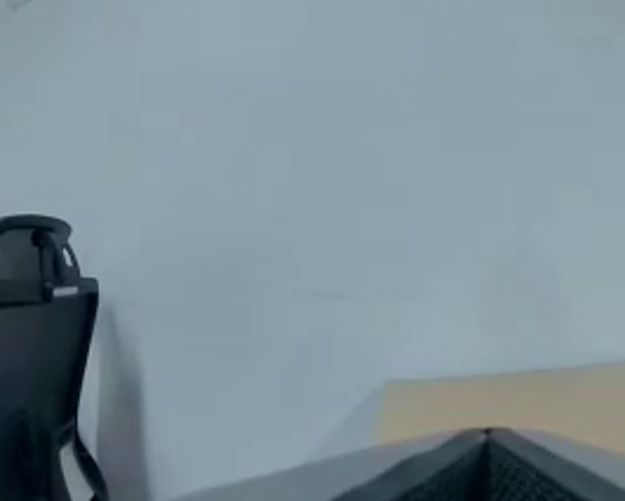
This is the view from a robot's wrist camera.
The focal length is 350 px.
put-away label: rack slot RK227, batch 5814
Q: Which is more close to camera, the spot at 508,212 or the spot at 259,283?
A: the spot at 508,212
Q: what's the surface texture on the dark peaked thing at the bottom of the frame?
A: It has a fine mesh-like texture between smooth dark edges.
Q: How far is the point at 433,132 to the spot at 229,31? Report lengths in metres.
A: 0.643 meters
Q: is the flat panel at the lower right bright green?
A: No, it's tan.
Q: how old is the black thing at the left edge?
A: Can't tell its age from a photo.
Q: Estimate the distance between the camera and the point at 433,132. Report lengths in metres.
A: 0.834 meters
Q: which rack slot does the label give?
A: RK227
